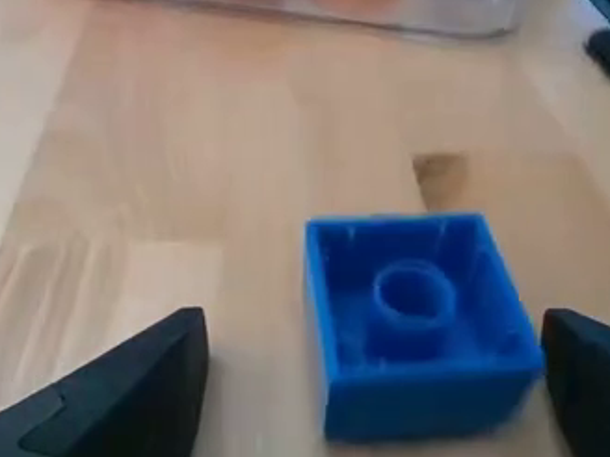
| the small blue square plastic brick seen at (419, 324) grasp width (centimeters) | 3 |
